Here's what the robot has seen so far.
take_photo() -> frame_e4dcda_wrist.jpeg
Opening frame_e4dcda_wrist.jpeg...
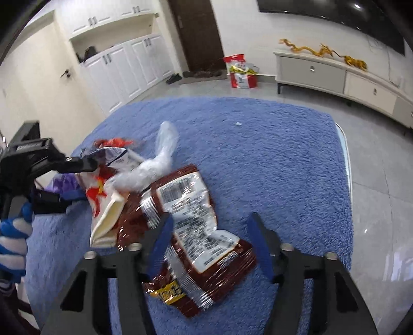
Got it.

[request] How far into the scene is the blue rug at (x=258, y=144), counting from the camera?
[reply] around 7 inches
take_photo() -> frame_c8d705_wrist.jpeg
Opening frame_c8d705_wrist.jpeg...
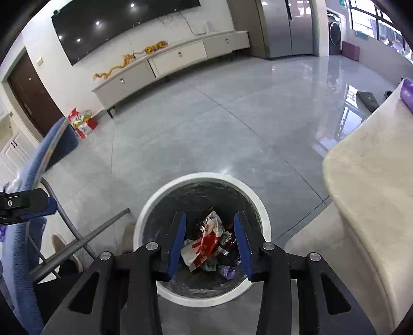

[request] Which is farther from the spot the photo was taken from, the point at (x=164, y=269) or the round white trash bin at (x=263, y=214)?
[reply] the round white trash bin at (x=263, y=214)
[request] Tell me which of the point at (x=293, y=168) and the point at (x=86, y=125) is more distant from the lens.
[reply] the point at (x=86, y=125)
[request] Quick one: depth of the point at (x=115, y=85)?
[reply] around 47 inches
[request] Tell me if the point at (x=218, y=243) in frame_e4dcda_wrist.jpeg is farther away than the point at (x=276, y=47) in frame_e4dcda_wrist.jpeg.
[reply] no
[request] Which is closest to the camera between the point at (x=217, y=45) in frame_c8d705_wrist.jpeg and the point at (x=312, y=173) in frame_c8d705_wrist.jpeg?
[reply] the point at (x=312, y=173) in frame_c8d705_wrist.jpeg
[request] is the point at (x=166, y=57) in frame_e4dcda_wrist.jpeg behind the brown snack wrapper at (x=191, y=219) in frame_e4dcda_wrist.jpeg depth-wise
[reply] yes
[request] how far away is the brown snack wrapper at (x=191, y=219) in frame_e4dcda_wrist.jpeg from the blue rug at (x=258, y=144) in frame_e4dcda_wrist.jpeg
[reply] around 4 inches
